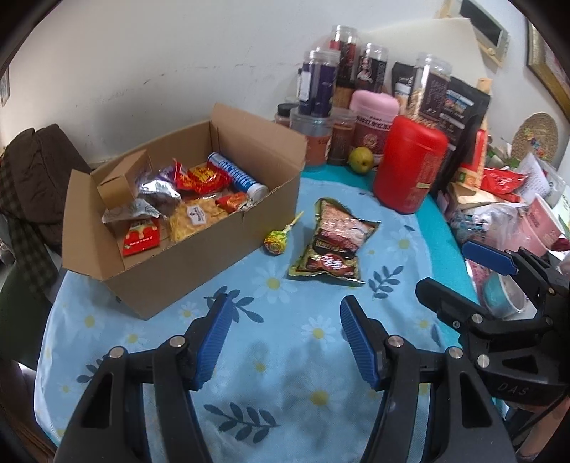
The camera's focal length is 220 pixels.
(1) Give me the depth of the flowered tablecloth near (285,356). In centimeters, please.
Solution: 19 centimeters.
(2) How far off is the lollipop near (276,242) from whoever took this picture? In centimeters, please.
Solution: Roughly 25 centimeters from the viewpoint.
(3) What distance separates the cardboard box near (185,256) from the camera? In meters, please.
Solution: Close to 0.18 meters.
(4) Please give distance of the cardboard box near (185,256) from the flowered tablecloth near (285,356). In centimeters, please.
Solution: My estimate is 13 centimeters.
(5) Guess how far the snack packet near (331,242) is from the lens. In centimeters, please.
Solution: It's roughly 23 centimeters from the lens.
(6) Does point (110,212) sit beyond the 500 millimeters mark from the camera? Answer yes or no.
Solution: No.
